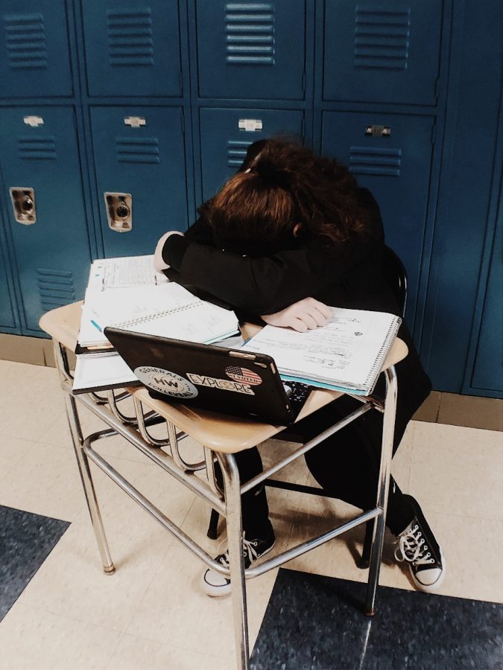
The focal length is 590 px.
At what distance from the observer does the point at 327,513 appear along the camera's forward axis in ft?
6.25

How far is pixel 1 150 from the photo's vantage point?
256 centimetres

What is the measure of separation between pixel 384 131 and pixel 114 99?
1.04m

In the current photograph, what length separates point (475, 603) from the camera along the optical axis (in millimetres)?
1592

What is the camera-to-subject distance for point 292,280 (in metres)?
1.28

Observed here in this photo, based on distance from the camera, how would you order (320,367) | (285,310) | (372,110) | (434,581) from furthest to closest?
(372,110), (434,581), (285,310), (320,367)

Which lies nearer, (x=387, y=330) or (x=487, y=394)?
(x=387, y=330)

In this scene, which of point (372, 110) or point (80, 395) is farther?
point (372, 110)

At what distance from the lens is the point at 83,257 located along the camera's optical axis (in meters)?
2.61

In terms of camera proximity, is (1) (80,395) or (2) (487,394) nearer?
(1) (80,395)

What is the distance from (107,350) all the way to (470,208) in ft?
4.81

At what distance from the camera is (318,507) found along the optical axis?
75.9 inches

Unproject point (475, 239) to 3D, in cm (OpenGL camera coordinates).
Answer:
(80, 34, -211)

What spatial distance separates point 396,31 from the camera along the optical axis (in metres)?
1.93

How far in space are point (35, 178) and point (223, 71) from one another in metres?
0.97

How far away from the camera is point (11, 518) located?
192 centimetres

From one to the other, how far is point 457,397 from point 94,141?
5.81ft

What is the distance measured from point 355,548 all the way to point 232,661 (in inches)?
20.1

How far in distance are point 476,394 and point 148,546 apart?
1.35 meters

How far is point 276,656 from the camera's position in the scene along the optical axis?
1.47 m

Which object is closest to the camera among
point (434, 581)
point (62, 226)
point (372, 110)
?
point (434, 581)

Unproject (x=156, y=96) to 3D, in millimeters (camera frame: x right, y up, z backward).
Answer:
(-361, 903, -2250)

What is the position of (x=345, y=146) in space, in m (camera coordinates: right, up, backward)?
(0.33, 0.67, -2.12)
